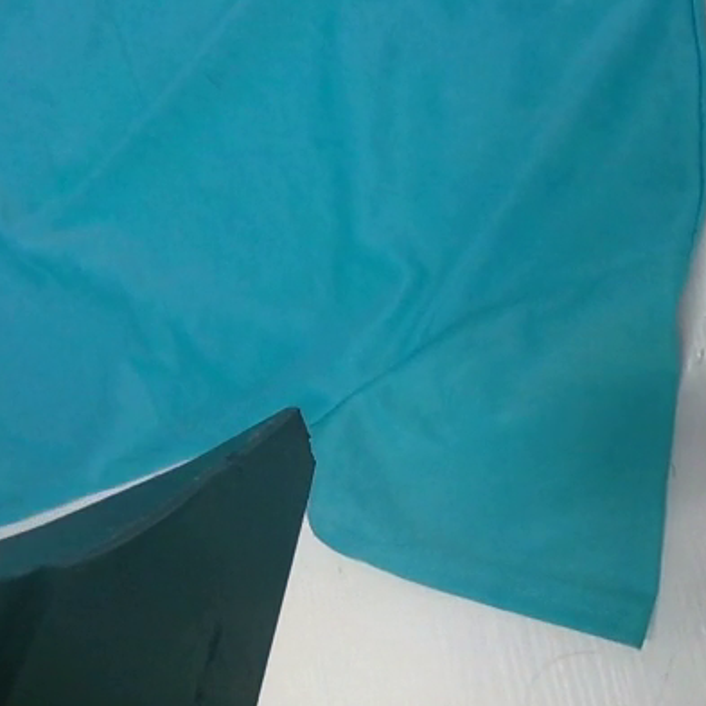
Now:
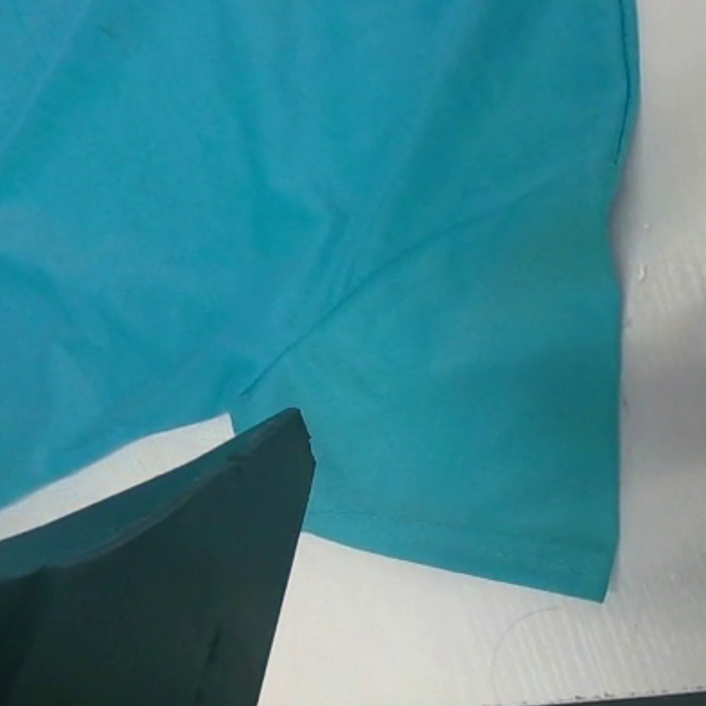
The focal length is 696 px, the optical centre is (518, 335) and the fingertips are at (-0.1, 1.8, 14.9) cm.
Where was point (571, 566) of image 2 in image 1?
[611, 612]
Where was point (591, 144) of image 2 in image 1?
[666, 236]
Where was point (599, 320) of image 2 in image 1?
[658, 391]
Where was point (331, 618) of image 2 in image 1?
[374, 644]
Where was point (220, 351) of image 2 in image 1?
[290, 383]
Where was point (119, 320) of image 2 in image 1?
[191, 344]
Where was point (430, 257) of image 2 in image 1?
[506, 319]
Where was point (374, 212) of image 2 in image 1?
[456, 273]
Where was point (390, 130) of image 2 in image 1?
[478, 201]
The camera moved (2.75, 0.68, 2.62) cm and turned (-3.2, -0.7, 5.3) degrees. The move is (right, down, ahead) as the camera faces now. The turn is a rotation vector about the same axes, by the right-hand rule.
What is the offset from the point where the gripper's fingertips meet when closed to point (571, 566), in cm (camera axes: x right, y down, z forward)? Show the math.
Same point in image 1: (611, 612)
Lens distortion: small
Without the rotation = (611, 612) rotated by (3.2, 0.7, -5.3) degrees = (641, 559)
Parallax in x = 641 - 571 = 70 px
Pixels from centre = 641 - 518 = 123 px
Depth = (focal length · move right - pixels from centre · move ahead) / parallax = (696 · 2.75 - 123 · 2.62) / 70 = (1914 - 322.26) / 70 = 1591.74 / 70 = 22.7 cm
Right of the camera = (x - centre x) · depth / focal length = (571 - 518) · 22.7 / 696 = 1.7 cm
Down from the camera = (y - centre y) · depth / focal length = (566 - 335) · 22.7 / 696 = 7.5 cm
From the fingertips = (right, down, depth) - fingertips = (1.7, 7.5, 22.7) - (-0.1, 1.8, 14.9) = (1.8, 5.7, 7.8) cm
Would the fingertips close on that exact spot? no
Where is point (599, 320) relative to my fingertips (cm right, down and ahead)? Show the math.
Same point in image 1: (658, 391)
Lens distortion: small
Without the rotation = (658, 391) rotated by (3.2, 0.7, -5.3) degrees = (669, 339)
Parallax in x = 669 - 599 = 70 px
Pixels from centre = 669 - 518 = 151 px
Depth = (focal length · move right - pixels from centre · move ahead) / parallax = (696 · 2.75 - 151 · 2.62) / 70 = (1914 - 395.62) / 70 = 1518.38 / 70 = 21.7 cm
Right of the camera = (x - centre x) · depth / focal length = (599 - 518) · 21.7 / 696 = 2.5 cm
Down from the camera = (y - centre y) · depth / focal length = (320 - 335) · 21.7 / 696 = -0.5 cm
From the fingertips = (right, down, depth) - fingertips = (2.5, -0.5, 21.7) - (-0.1, 1.8, 14.9) = (2.6, -2.3, 6.8) cm
Would the fingertips close on that exact spot? no
